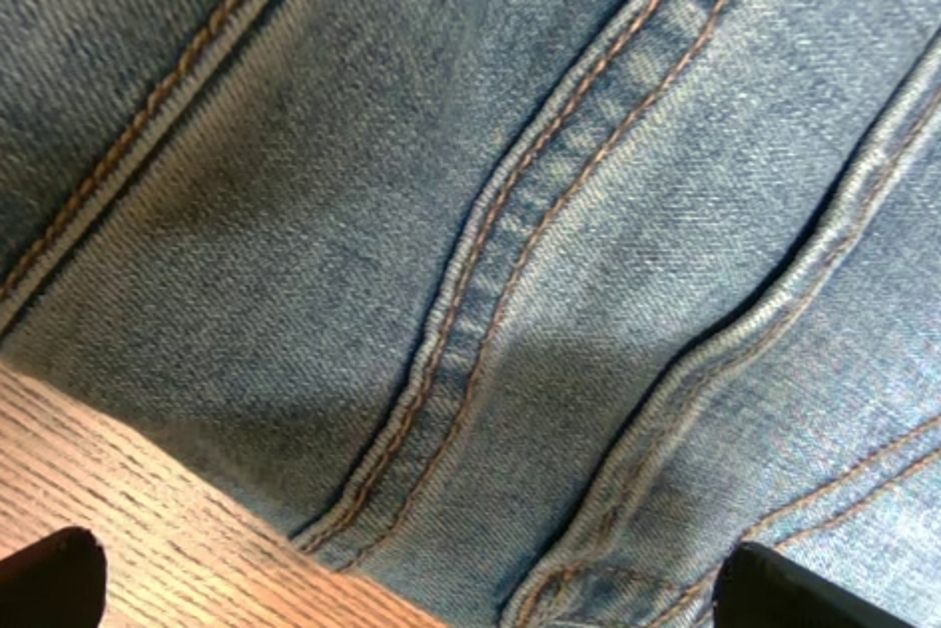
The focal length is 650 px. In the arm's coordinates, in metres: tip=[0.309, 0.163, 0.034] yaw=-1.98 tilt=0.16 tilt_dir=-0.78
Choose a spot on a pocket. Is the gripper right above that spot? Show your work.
Pocket: at (832, 441)
Where the gripper would land: (400, 461)
Error right in the image ≈ 0.093 m
Error up in the image ≈ -0.001 m
Image right, in the arm's axes = (cos(yaw), sin(yaw)) = (cos(-1.98), sin(-1.98)) = (-0.398, -0.917)
Image up, in the arm's axes = (-sin(yaw), cos(yaw)) = (0.917, -0.398)
Move = error right × image right + error up × image up = 0.093 × (-0.398, -0.917) + (-0.001) × (0.917, -0.398) = (-0.038, -0.085) m
Target = tip + move = (0.309, 0.163) + (-0.038, -0.085) = (0.271, 0.078) m
Length of the move = √((-0.038)² + (-0.085)²) = 0.093 m
Lined up (within 0.02 m)? 0.093 ≥ 0.02, so no
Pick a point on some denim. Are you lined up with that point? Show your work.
Denim: at (539, 264)
Where the gripper would land: (400, 461)
Error right in the image ≈ 0.025 m
Error up in the image ≈ 0.038 m
Image right, in the arm's axes = (cos(yaw), sin(yaw)) = (cos(-1.98), sin(-1.98)) = (-0.398, -0.917)
Image up, in the arm's axes = (-sin(yaw), cos(yaw)) = (0.917, -0.398)
Move = error right × image right + error up × image up = 0.025 × (-0.398, -0.917) + 0.038 × (0.917, -0.398) = (0.025, -0.038) m
Target = tip + move = (0.309, 0.163) + (0.025, -0.038) = (0.334, 0.125) m
Length of the move = √(0.025² + (-0.038)²) = 0.045 m
Lined up (within 0.02 m)? 0.045 ≥ 0.02, so no
